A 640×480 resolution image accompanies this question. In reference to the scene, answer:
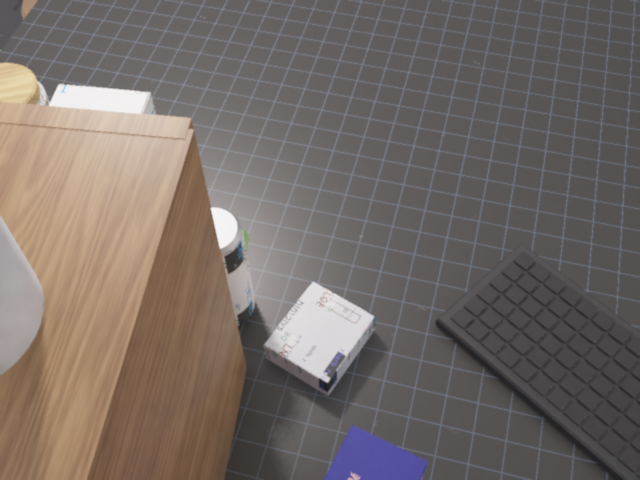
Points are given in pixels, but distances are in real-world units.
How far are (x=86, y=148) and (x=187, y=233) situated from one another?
0.077 meters

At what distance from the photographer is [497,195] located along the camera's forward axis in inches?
33.47

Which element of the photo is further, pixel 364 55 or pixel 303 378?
pixel 364 55

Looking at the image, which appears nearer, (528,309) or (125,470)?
(125,470)

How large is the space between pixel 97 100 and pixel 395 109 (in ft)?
1.199

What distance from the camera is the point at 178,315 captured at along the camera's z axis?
0.472 m

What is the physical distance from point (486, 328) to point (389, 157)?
0.800ft

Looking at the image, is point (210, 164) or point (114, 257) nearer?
point (114, 257)

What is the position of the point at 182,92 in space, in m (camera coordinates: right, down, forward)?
(-0.168, -0.181, 0.950)

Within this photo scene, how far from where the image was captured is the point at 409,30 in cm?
100.6

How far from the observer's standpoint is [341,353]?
0.713m

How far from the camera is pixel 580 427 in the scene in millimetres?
684

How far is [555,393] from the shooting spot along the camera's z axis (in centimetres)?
69.9

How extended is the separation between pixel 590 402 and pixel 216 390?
0.336 m

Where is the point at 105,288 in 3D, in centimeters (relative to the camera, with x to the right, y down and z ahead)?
(-11.1, 2.5, 40.2)

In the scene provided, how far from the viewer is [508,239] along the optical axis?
0.817 meters

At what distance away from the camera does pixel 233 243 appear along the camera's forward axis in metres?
0.659
